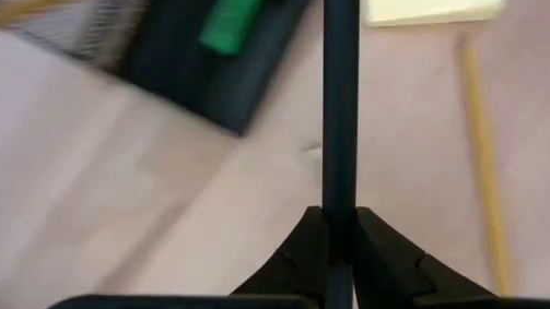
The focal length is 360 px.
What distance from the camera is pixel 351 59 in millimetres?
89

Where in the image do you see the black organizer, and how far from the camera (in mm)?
[203,55], 230 mm

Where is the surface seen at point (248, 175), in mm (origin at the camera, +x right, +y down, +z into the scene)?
(-17, 13, 230)

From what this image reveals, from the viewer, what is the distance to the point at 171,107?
0.240 m

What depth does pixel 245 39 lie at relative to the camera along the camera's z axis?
0.227m

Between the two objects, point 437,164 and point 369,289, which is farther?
point 437,164

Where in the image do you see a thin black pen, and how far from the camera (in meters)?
(340, 92), 0.089 meters

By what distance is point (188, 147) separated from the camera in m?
0.237

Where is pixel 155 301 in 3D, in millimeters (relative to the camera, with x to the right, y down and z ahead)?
(-12, 15, 35)

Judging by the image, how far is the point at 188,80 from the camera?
0.763 ft

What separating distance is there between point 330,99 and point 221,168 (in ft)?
0.499

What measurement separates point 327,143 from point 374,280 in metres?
0.040

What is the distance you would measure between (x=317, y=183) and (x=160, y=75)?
124 millimetres

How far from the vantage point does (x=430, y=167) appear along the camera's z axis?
0.696 feet

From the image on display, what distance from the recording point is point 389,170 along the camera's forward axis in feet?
0.709

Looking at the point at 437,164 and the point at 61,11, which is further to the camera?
the point at 61,11

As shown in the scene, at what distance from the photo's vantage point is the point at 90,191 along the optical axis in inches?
9.68

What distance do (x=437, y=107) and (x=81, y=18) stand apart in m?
0.246

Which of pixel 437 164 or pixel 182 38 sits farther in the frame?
pixel 182 38
